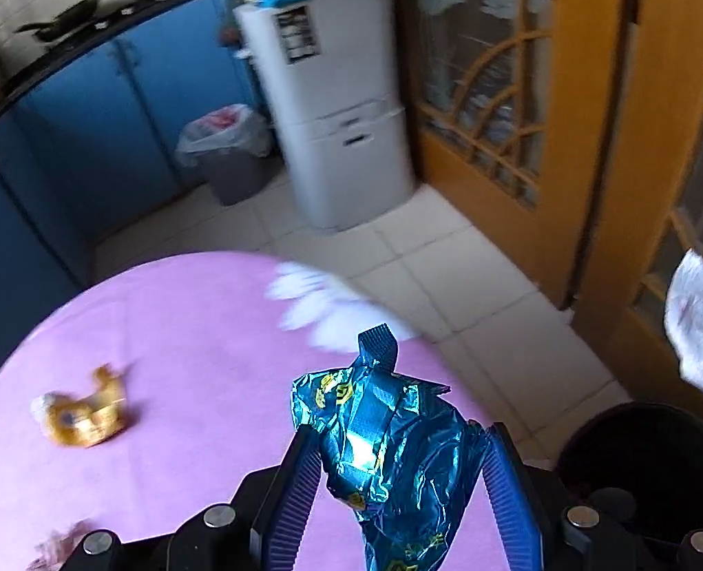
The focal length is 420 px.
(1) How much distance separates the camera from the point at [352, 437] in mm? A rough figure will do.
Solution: approx. 99 mm
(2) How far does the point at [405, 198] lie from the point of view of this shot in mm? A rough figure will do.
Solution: approx. 1282 mm
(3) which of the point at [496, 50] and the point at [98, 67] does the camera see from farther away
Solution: the point at [98, 67]
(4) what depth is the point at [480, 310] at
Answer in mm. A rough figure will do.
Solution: approx. 972 mm
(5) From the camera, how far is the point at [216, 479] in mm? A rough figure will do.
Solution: approx. 219 mm
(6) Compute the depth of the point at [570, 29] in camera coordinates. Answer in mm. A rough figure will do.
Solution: approx. 512 mm
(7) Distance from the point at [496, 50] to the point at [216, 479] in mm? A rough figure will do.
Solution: approx. 855 mm
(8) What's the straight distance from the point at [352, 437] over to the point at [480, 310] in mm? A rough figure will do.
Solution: approx. 925 mm
